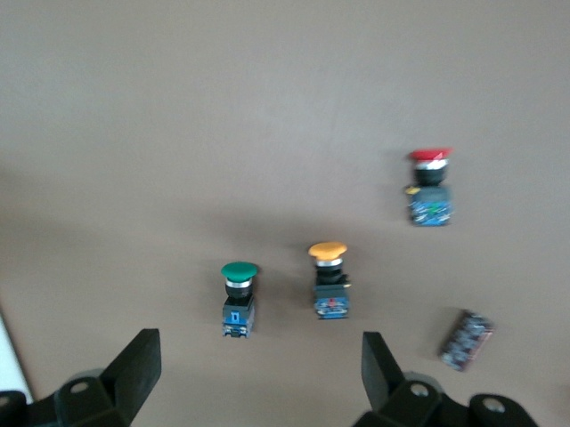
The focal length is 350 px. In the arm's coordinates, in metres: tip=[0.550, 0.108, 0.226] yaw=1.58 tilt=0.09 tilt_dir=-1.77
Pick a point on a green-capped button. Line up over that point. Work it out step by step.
Green-capped button: pixel (239, 298)
Where the gripper would land: (294, 247)
Gap right in the picture ~ -0.059 m
Gap up in the picture ~ -0.053 m
Picture right, in the arm's axes = (cos(yaw), sin(yaw)) = (cos(1.58), sin(1.58)) = (-0.009, 1.000)
Picture up, in the arm's axes = (-sin(yaw), cos(yaw)) = (-1.000, -0.009)
Move = gap right * picture right + gap up * picture up = -0.059 * (-0.009, 1.000) + (-0.053) * (-1.000, -0.009) = (0.054, -0.059) m
New position = tip + move = (0.550, 0.108) + (0.054, -0.059) = (0.604, 0.049) m
Distance to move = sqrt(0.054**2 + (-0.059)**2) = 0.080 m
Already lined up (within 0.02 m)? 0.080 >= 0.02, so no
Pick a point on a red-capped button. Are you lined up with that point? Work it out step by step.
Red-capped button: pixel (429, 188)
Where the gripper would land: (294, 247)
Gap right in the picture ~ 0.141 m
Gap up in the picture ~ 0.067 m
Picture right, in the arm's axes = (cos(yaw), sin(yaw)) = (cos(1.58), sin(1.58)) = (-0.009, 1.000)
Picture up, in the arm's axes = (-sin(yaw), cos(yaw)) = (-1.000, -0.009)
Move = gap right * picture right + gap up * picture up = 0.141 * (-0.009, 1.000) + 0.067 * (-1.000, -0.009) = (-0.068, 0.140) m
New position = tip + move = (0.550, 0.108) + (-0.068, 0.140) = (0.482, 0.248) m
Distance to move = sqrt((-0.068)**2 + 0.140**2) = 0.156 m
Lined up (within 0.02 m)? 0.156 >= 0.02, so no
